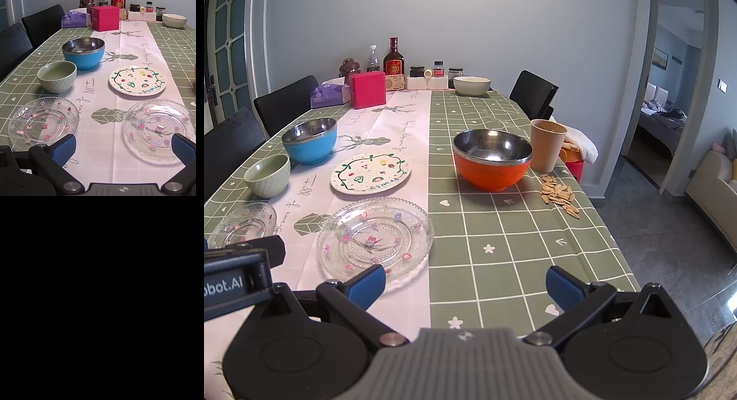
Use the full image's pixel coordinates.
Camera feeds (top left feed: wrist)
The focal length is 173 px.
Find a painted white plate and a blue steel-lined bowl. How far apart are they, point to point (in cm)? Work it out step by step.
Painted white plate: at (137, 79), depth ≈ 44.9 cm
Blue steel-lined bowl: at (83, 53), depth ≈ 43.5 cm
Offset across the image ≈ 15.5 cm
Depth offset = 44.9 - 43.5 = 1.4 cm
Total distance = sqrt(offset across the image^2 + depth offset^2) = sqrt(15.5^2 + 1.4^2) = 15.6 cm
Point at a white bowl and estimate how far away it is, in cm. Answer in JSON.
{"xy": [174, 20], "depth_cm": 87.7}
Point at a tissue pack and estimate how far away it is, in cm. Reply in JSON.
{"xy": [75, 19], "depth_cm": 86.6}
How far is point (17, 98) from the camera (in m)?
0.380
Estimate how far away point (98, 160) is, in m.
0.263
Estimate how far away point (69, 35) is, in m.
0.786
